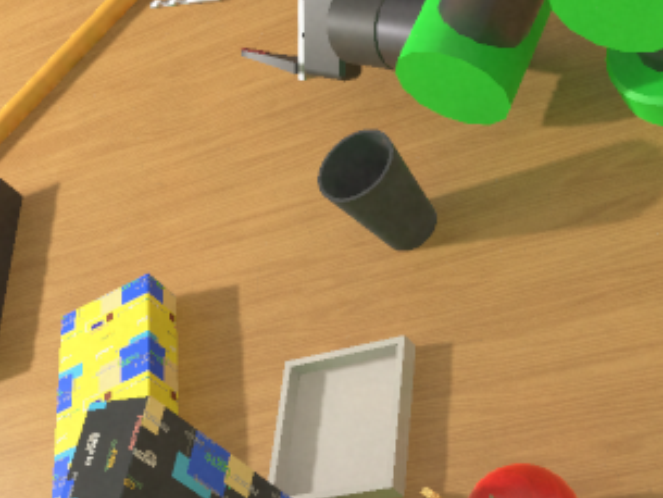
what depth is the cup @ (x=388, y=201) at
I need it in m. No need to be exact. Format: JSON

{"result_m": 0.98}

Where along the depth axis is point (x=222, y=20), counting from the camera? I need it in m. No need to be exact. Format: JSON

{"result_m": 1.34}

Please identify which of the hammer @ (x=29, y=94) and point (x=114, y=364) is nearest the camera. Format: JSON

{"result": "point (x=114, y=364)"}

Looking at this photo, what's the depth of point (x=553, y=40)? I need it in m. No need to be exact. Format: JSON

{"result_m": 1.07}

Give me the depth of point (x=574, y=440). I need it in m. No need to be exact. Format: JSON

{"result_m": 0.86}

How far is point (x=255, y=55) from me, looking through this camera? I need it in m. No need to be exact. Format: JSON

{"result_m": 1.18}

